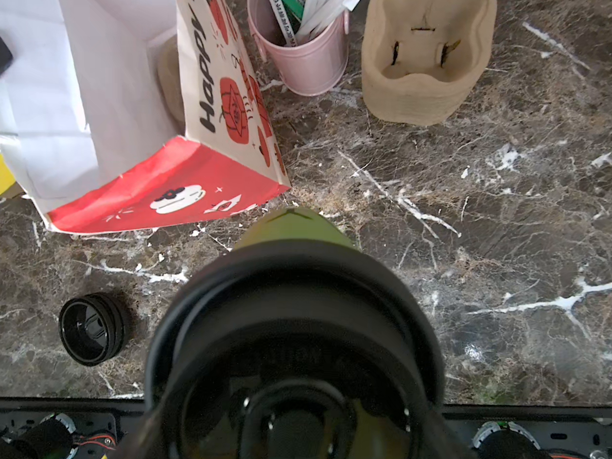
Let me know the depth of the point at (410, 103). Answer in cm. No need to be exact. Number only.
31
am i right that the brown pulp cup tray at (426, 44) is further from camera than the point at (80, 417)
No.
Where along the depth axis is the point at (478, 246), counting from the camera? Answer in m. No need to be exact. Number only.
0.39
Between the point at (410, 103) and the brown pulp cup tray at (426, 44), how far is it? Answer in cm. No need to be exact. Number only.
7
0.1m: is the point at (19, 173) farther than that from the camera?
Yes.
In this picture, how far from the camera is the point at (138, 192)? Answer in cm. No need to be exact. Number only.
19
